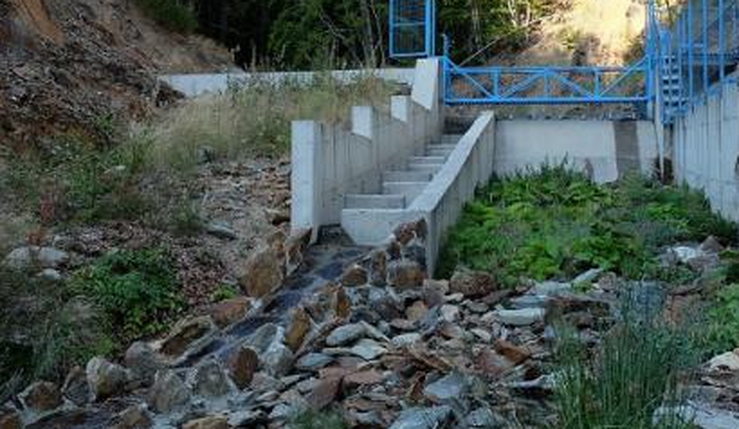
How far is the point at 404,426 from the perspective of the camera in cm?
521

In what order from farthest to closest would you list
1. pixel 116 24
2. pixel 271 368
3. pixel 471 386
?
pixel 116 24 → pixel 271 368 → pixel 471 386

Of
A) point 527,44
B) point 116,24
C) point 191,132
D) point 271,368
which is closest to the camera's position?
point 271,368

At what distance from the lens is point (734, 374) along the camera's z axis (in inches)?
193

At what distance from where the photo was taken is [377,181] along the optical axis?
504 inches

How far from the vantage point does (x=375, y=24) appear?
2728cm

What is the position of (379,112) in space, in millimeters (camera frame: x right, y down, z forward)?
(127, -1265, 13061)

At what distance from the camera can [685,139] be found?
16.6m

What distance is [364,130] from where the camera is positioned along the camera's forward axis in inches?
482

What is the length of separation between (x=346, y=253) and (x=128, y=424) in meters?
4.14

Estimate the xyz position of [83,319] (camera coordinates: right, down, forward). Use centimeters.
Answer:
(-185, 68, 706)

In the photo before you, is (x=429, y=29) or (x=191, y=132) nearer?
(x=191, y=132)

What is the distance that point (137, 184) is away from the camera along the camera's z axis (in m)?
9.36

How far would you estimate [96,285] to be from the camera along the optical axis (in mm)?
7564

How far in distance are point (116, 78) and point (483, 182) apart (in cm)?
603

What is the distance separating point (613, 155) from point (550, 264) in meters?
9.91

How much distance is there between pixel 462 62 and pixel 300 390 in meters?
24.1

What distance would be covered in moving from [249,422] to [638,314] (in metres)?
2.50

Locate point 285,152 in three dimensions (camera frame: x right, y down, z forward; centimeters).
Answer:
(-93, -70, 1183)

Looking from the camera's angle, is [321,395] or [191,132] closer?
[321,395]

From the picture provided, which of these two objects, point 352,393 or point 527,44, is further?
point 527,44

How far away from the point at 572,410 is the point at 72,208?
6.04m

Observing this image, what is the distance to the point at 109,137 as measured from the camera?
37.3 ft
